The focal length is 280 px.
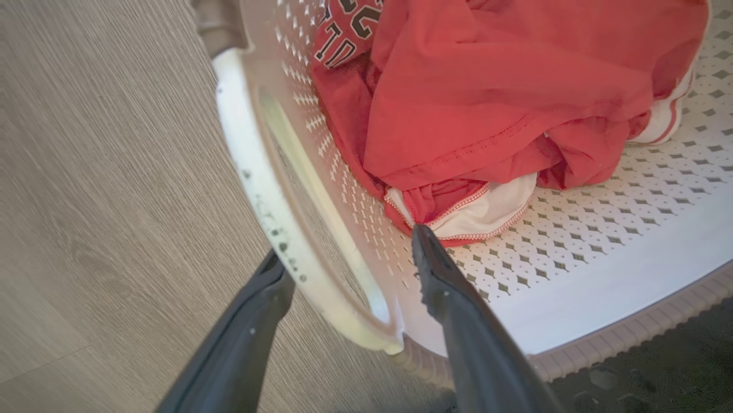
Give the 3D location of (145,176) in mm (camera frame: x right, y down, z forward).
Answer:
(-183, -16, 229)

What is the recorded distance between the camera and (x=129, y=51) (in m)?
0.206

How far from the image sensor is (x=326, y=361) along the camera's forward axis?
30.6cm

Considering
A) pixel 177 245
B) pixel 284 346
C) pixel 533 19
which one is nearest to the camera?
pixel 533 19

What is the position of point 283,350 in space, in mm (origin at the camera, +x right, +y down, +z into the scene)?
(-88, 165, 296)

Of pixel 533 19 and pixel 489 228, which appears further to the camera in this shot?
pixel 489 228

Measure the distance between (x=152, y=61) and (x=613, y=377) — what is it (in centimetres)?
50.9

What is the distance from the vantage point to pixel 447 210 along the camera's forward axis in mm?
193

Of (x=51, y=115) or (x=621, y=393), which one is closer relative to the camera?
(x=51, y=115)

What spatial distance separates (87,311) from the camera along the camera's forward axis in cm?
26.1

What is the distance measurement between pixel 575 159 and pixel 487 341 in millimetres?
176

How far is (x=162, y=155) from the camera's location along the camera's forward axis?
226 millimetres

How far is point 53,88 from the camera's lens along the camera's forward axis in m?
0.206

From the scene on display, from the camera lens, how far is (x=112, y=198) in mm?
231

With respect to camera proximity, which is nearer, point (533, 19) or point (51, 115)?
point (533, 19)

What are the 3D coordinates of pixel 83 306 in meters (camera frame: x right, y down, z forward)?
(-0.275, 0.108, 0.259)

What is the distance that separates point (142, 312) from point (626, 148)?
1.486 ft

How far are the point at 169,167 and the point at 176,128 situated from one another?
0.110 ft

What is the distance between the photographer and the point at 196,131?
22.5 centimetres

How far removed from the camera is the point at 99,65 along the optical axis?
0.675ft

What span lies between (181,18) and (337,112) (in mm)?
145

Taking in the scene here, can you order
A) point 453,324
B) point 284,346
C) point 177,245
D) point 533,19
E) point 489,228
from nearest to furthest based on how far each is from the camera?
1. point 453,324
2. point 533,19
3. point 489,228
4. point 177,245
5. point 284,346

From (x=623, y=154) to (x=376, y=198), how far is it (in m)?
0.195
